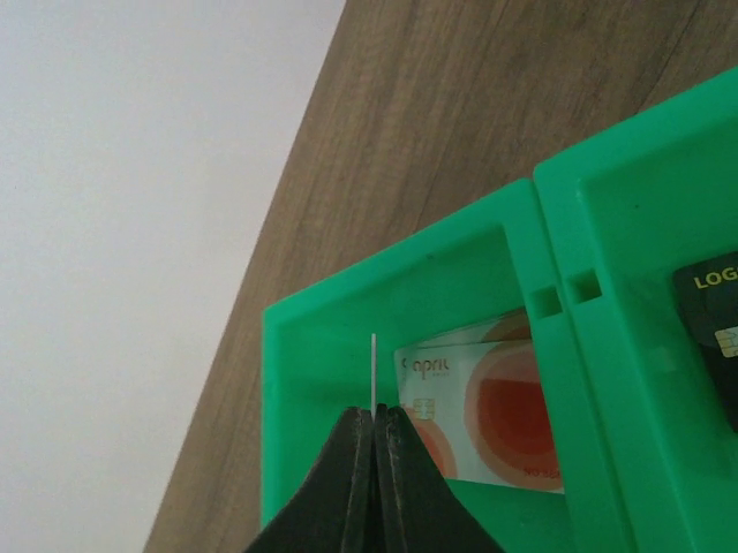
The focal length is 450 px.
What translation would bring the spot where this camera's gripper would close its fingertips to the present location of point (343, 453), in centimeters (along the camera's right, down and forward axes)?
(-0.5, -0.6, -2.2)

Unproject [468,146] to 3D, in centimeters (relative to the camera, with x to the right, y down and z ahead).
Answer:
(5.4, -6.9, 23.8)

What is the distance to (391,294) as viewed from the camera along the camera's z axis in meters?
0.159

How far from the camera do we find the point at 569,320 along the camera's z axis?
0.326 feet

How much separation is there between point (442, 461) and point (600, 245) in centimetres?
12.5

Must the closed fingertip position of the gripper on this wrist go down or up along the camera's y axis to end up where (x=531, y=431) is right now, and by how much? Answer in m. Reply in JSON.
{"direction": "down", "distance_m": 0.023}

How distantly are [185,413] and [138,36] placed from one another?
28.7 centimetres

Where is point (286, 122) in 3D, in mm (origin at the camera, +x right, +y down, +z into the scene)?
(-67, -129, 375)

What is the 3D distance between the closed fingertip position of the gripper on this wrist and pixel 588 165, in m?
0.079

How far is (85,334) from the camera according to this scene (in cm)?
31.8

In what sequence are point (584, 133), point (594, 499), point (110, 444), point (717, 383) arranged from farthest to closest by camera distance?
point (110, 444), point (584, 133), point (717, 383), point (594, 499)

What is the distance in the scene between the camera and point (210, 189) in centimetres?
34.9

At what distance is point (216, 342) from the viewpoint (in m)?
0.380

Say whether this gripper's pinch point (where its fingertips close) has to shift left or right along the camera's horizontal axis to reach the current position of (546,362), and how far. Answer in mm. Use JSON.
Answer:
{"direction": "right", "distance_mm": 39}

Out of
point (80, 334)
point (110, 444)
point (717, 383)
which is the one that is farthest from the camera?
point (110, 444)

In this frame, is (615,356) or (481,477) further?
(481,477)

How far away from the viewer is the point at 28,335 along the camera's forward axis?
297 millimetres

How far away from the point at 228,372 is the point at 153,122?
194mm

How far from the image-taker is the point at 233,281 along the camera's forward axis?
0.378 metres

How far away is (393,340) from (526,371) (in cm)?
6.2

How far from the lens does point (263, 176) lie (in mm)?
374

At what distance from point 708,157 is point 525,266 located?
46mm

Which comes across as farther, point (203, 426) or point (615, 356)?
point (203, 426)

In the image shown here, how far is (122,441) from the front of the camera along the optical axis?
0.353m

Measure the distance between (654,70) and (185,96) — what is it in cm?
28.9

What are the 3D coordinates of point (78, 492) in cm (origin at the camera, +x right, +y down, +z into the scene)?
(-22.1, 16.6, 34.1)

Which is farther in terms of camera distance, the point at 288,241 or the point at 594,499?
the point at 288,241
